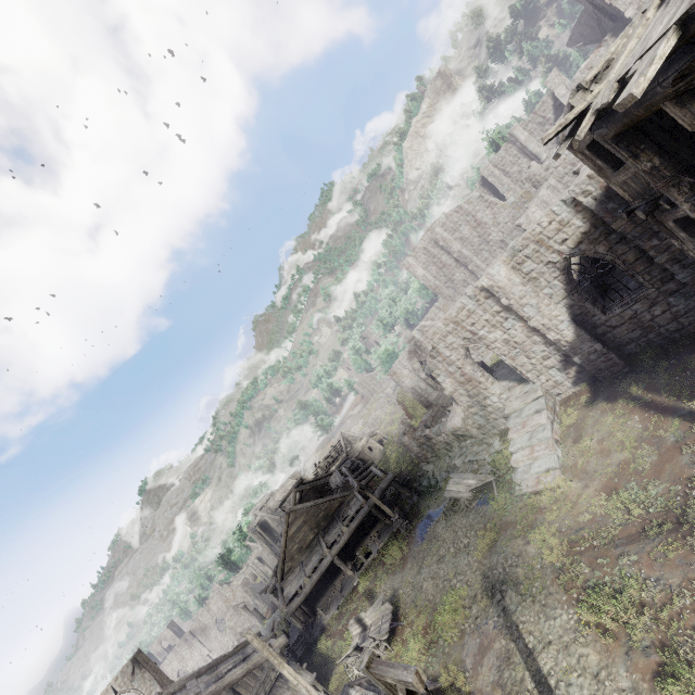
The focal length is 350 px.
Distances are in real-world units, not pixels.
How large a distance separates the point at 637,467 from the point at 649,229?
8.59m

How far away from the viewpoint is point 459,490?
19938 millimetres

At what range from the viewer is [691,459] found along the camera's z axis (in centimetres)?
1107

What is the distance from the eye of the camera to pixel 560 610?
34.9ft

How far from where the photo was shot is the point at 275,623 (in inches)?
1256

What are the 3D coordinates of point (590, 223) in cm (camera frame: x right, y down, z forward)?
(951, -487, 1361)

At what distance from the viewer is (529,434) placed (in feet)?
57.5

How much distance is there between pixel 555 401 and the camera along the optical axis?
18203mm

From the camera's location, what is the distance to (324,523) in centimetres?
2712

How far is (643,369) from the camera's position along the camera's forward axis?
1464cm

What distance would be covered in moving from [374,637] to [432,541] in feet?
18.6

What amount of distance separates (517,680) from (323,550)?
16852 millimetres

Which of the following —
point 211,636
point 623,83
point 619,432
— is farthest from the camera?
point 211,636

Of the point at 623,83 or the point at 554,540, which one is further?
the point at 554,540

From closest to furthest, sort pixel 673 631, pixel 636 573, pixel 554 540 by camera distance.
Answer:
pixel 673 631 < pixel 636 573 < pixel 554 540

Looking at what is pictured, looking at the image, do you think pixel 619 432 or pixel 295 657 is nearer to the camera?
pixel 619 432

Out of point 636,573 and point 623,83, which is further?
point 636,573

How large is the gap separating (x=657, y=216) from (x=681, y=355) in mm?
7571

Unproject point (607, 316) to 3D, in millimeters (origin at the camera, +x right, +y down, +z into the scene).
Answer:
(11285, -1343, 15078)

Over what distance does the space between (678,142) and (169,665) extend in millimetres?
85891

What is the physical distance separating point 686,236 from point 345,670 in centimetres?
2302

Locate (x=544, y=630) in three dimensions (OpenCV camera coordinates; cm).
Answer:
(604, 866, 1064)

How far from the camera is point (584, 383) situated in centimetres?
1700
